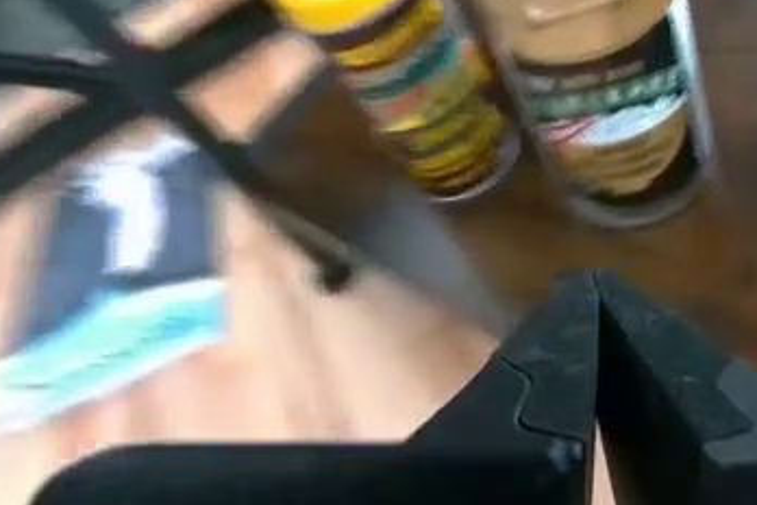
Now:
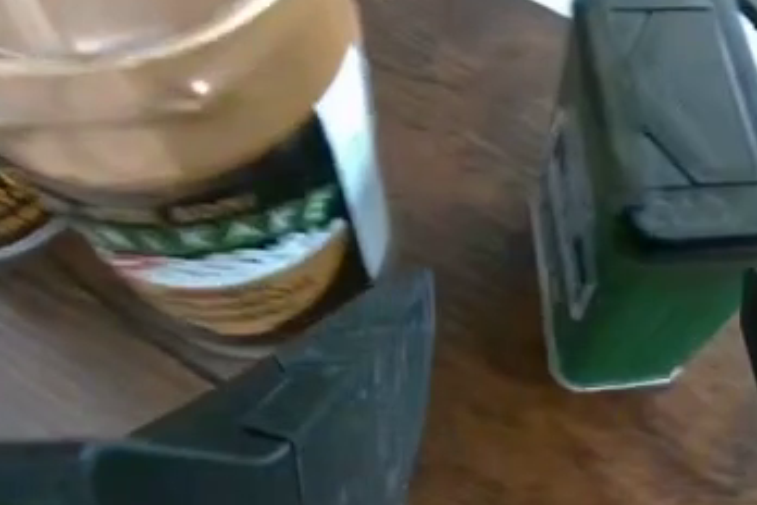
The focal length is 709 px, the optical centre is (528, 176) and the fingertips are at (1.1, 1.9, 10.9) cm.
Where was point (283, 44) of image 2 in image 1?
out of view
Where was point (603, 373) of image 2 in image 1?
out of view
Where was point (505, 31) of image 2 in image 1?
out of view
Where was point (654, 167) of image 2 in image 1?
out of view
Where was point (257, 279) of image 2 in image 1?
[644, 132]
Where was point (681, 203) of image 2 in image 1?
out of view
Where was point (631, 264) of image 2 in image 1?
out of view
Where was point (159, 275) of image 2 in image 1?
[592, 134]
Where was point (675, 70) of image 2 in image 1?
out of view
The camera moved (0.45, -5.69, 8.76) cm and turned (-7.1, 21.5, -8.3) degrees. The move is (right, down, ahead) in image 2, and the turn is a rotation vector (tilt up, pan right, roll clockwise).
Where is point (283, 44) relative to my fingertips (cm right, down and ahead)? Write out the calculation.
Same point in image 1: out of view, so can't triangulate
Depth ≈ 9.3 cm
Right of the camera = (x - centre x) * depth / focal length = (283 - 528) * 9.3 / 709 = -3.2 cm
Down from the camera = (y - centre y) * depth / focal length = (44 - 176) * 9.3 / 709 = -1.7 cm
From the fingertips = (right, down, depth) - fingertips = (-3.2, -1.7, 9.3) - (1.1, 1.9, 10.9) = (-4.3, -3.6, -1.6) cm
Would closing now pinch that exact spot? no
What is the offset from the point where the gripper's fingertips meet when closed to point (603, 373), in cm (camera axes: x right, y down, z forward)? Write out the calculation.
Same point in image 1: out of view, so can't triangulate
Depth ≈ 16.2 cm
Right of the camera = (x - centre x) * depth / focal length = (603 - 528) * 16.2 / 709 = 1.7 cm
Down from the camera = (y - centre y) * depth / focal length = (373 - 176) * 16.2 / 709 = 4.5 cm
From the fingertips = (right, down, depth) - fingertips = (1.7, 4.5, 16.2) - (1.1, 1.9, 10.9) = (0.6, 2.6, 5.3) cm
Would closing now pinch that exact spot? no
